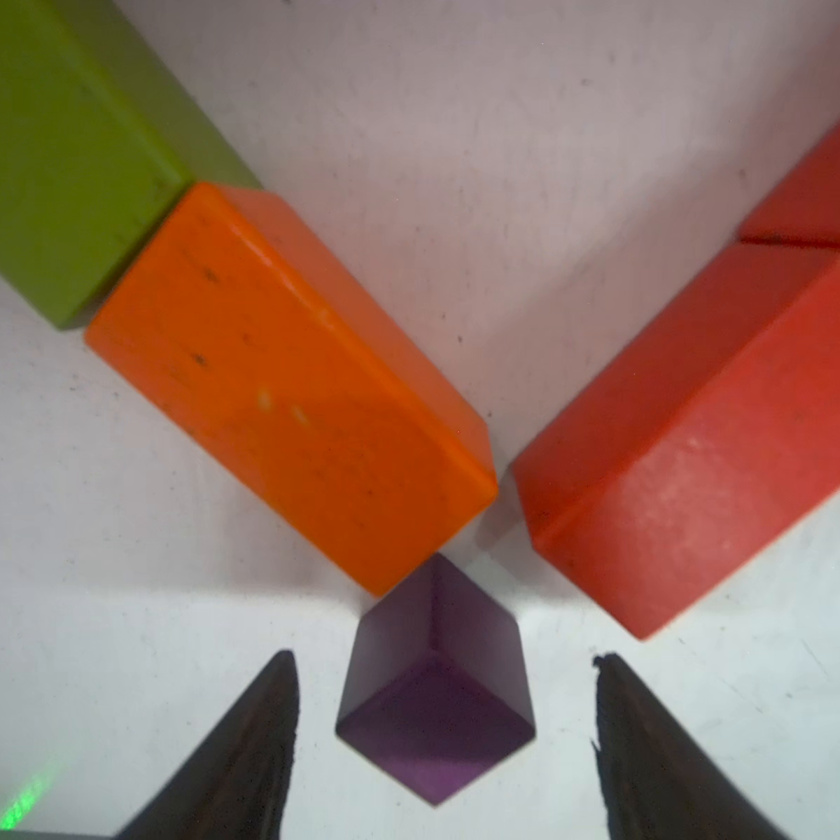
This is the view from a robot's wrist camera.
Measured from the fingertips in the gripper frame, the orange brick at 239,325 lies one inch to the left, three inches up and zero inches forward.
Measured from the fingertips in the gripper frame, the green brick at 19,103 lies two inches to the left, four inches up and zero inches forward.
